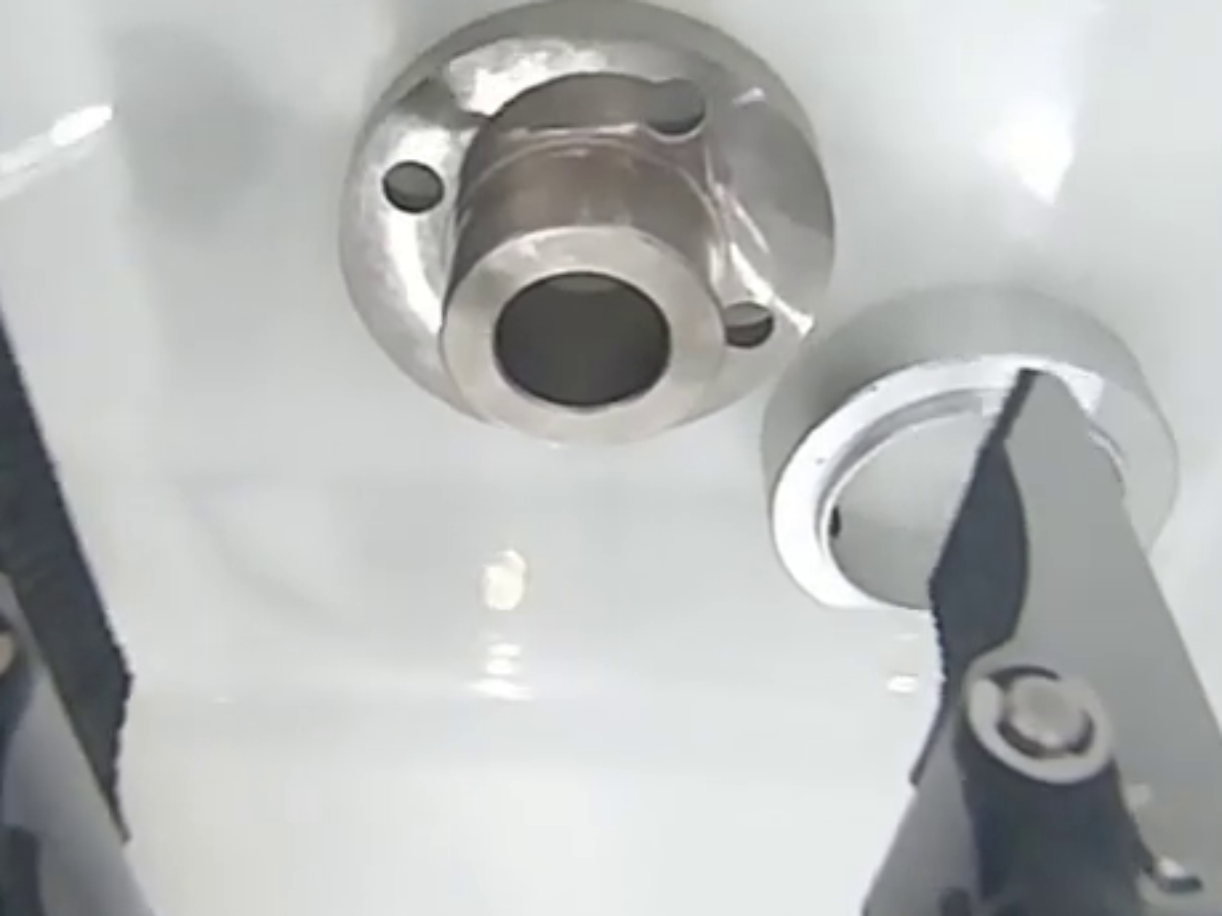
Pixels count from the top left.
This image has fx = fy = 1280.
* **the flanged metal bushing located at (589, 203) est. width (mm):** 55
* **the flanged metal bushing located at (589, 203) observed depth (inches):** 5
